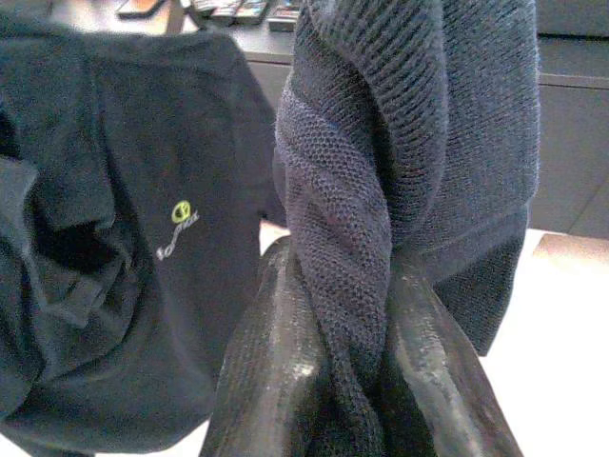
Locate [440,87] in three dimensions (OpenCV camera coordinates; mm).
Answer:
(21, -23, 61)

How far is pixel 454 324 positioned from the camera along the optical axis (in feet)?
0.206

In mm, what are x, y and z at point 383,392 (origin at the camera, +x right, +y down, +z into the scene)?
(11, 26, 60)

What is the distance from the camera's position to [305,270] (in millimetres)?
63

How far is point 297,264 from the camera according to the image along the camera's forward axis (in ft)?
0.222

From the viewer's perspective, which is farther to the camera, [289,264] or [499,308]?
[499,308]

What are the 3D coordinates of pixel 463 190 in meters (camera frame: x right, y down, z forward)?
(0.036, -0.009, 0.090)

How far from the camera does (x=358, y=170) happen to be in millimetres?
62

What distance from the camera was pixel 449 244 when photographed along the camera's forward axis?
0.101 m

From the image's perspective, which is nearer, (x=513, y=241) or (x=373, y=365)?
(x=373, y=365)

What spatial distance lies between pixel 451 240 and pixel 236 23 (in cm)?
73.8

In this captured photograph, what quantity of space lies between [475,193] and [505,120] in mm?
18

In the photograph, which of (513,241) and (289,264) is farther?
(513,241)

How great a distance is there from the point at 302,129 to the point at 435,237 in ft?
0.157

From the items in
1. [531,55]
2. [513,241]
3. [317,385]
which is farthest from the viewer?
[513,241]

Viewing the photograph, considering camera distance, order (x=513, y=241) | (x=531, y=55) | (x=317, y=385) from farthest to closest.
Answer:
(x=513, y=241)
(x=531, y=55)
(x=317, y=385)

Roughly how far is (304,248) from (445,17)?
0.048 metres

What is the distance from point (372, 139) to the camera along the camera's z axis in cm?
6.6

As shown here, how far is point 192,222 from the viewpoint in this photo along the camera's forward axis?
336 mm

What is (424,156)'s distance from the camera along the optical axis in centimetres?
6.6

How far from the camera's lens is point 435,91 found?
0.061m

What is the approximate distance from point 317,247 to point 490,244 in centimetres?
6.9

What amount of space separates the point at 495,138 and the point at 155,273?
284mm
